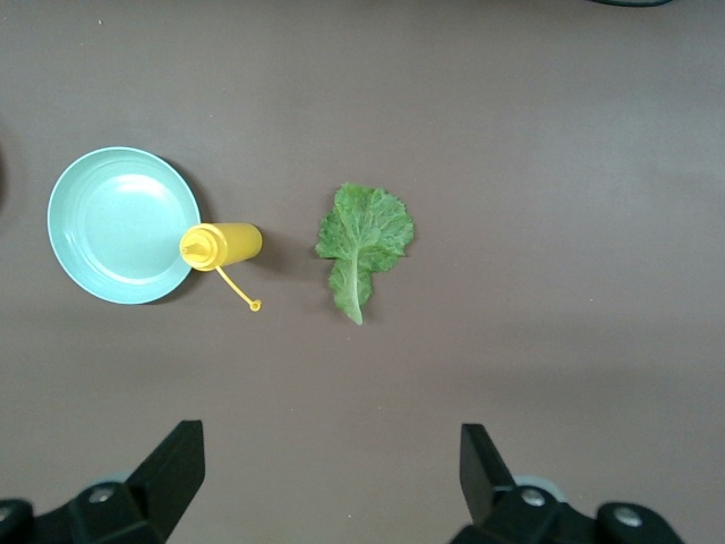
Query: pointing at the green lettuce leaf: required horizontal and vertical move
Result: right: 0.016 metres; up: 0.067 metres
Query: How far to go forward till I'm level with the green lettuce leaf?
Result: 0.395 metres
